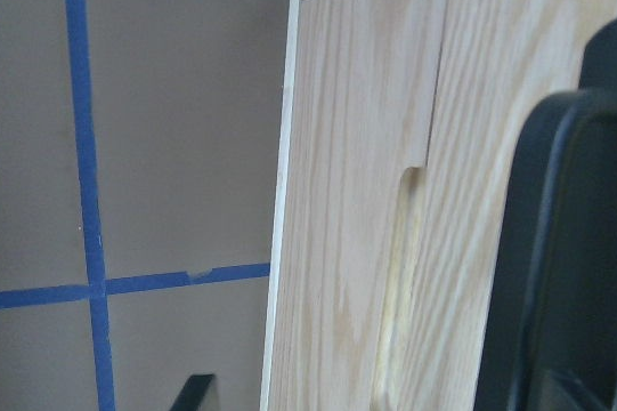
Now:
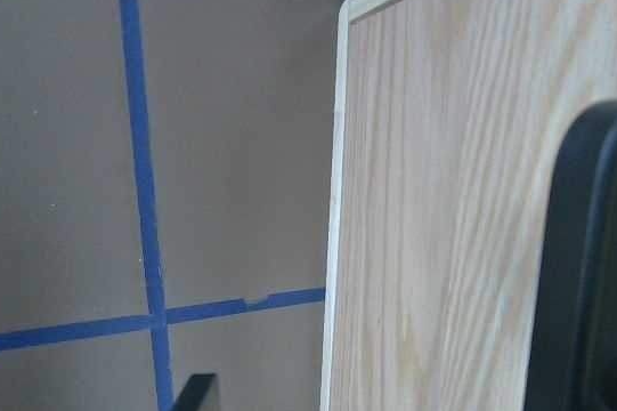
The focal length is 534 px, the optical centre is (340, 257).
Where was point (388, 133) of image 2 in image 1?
[332, 110]
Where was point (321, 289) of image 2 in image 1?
[265, 264]
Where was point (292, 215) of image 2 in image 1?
[238, 189]
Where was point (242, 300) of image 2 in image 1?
[185, 273]
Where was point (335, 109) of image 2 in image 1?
[284, 85]
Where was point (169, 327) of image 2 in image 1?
[109, 297]
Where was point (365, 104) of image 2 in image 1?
[312, 81]
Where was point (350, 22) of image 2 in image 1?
out of view
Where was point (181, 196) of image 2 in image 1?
[124, 165]
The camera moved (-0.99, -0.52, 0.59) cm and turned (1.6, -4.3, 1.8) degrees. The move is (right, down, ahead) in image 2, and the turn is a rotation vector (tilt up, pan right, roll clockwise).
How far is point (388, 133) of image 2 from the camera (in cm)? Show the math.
Same point in image 1: (332, 110)
Lens distortion: small
Without the rotation = (332, 110) rotated by (-1.6, 4.3, -1.8) degrees = (368, 125)
Shift in x = 368 - 388 = -20 px
Pixels from centre = 368 - 340 = 28 px
Depth = (focal length * move right - pixels from centre * move ahead) / shift = (534 * (-0.99) - 28 * 0.59) / (-20) = (-528.66 - 16.52) / (-20) = -545.18 / (-20) = 27.3 cm
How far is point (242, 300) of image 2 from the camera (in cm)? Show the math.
Same point in image 1: (185, 273)
Lens distortion: small
Without the rotation = (185, 273) rotated by (-1.6, 4.3, -1.8) degrees = (228, 292)
Shift in x = 228 - 242 = -14 px
Pixels from centre = 228 - 340 = -112 px
Depth = (focal length * move right - pixels from centre * move ahead) / shift = (534 * (-0.99) - (-112) * 0.59) / (-14) = (-528.66 - (-66.08)) / (-14) = -462.58 / (-14) = 33.0 cm
